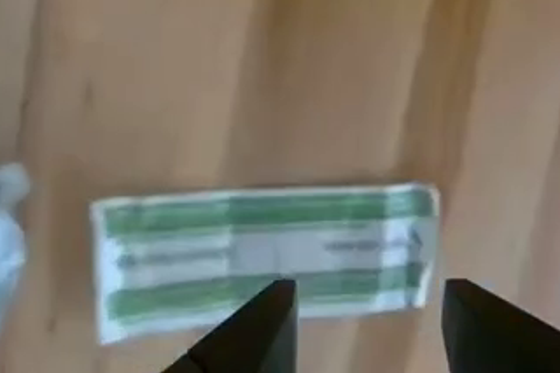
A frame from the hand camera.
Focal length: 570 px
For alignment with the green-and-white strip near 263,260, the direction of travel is left.
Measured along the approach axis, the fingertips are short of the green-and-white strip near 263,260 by 3.5 cm.
